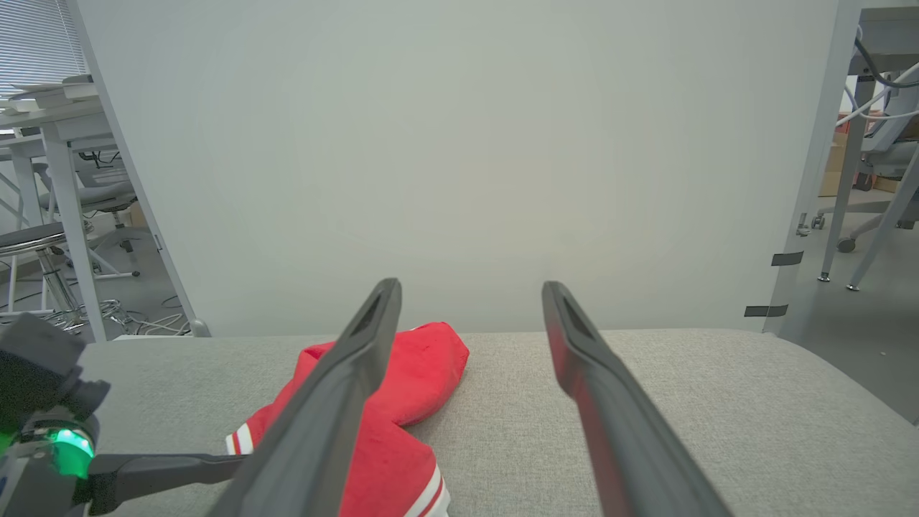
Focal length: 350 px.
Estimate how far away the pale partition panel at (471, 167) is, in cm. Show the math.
Actual size ≈ 116.2 cm
Edge pixels: (136, 167), (803, 167)
Size in the image = 803 - 136 = 667 px
Depth = focal length · actual size / size in the image = 350 · 116.2 / 667 = 61.0 cm
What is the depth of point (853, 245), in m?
1.51
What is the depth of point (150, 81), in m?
0.61
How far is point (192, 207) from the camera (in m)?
0.70
